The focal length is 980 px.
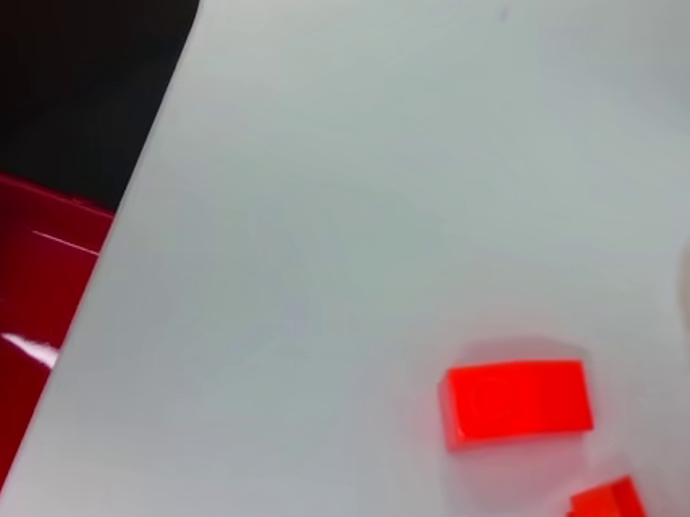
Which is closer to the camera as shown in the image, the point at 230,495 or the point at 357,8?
the point at 230,495

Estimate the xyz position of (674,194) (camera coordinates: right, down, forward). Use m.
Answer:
(0.078, -0.015, 0.229)

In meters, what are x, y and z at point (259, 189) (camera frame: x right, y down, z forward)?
(-0.020, -0.016, 0.228)

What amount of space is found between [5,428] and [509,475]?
1.723ft

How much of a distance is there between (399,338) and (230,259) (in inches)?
1.67

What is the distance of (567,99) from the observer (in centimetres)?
23.6

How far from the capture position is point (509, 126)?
23.4 centimetres

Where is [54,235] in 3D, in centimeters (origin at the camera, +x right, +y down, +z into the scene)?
(-20.2, -1.6, 69.6)

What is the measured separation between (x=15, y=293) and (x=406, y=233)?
0.519 metres

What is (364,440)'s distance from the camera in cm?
21.3

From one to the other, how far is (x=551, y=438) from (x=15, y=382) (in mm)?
532

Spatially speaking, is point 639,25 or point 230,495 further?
point 639,25

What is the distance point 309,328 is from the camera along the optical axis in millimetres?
219

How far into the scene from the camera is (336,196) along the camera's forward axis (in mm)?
228

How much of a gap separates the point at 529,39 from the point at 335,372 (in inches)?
3.73

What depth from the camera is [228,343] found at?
21.8cm

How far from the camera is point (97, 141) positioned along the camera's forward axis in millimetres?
744

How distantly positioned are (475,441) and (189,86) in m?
0.106

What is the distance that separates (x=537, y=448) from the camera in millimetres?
213

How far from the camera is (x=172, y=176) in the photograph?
0.229 meters

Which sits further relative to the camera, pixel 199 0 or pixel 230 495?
pixel 199 0
